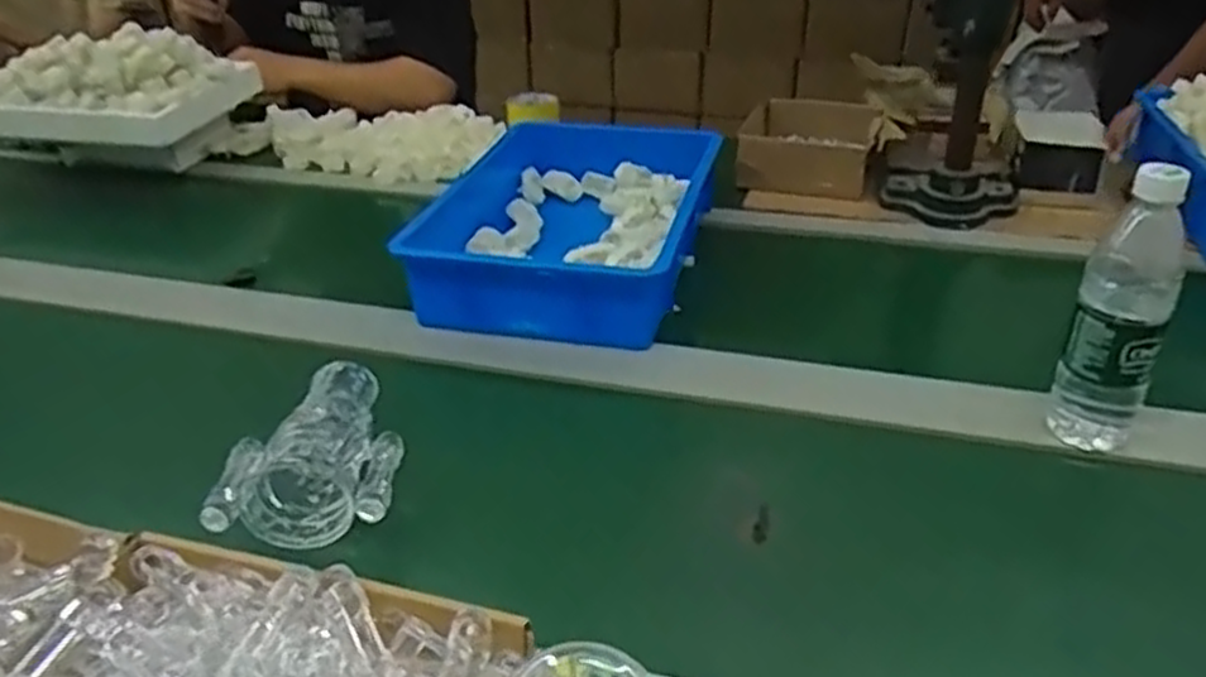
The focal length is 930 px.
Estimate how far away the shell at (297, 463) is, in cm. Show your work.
Endpoints: (203, 500), (392, 500)
Real span: about 14.6 cm
Span in the image = 392 - 203 = 189 px
Distance from the camera = focal length * real span / span in the image = 930 * 14.6 / 189 = 71.8 cm
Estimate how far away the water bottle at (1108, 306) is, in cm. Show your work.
Endpoints: (1171, 163), (1076, 449)
Real span: about 22.5 cm
Span in the image = sqrt((1171 - 1076)^2 + (449 - 163)^2) = 301 px
Distance from the camera = focal length * real span / span in the image = 930 * 22.5 / 301 = 69.5 cm
